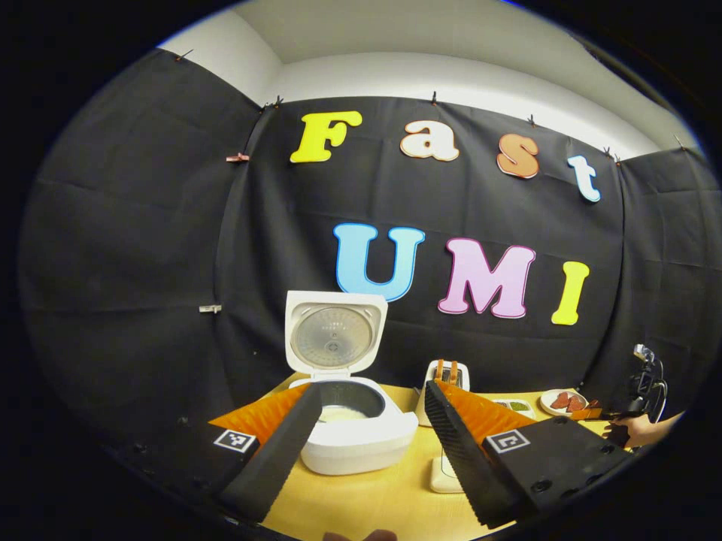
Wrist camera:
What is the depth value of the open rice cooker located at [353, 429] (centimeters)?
I'd say 33 centimeters.
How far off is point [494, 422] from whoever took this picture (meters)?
Roughly 0.08 meters.
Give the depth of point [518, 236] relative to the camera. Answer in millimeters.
I'd estimate 736 millimeters.
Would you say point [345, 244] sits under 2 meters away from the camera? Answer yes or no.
yes
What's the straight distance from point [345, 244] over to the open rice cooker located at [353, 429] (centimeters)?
roughly 67 centimeters
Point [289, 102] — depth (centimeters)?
Roughly 88 centimeters from the viewpoint.
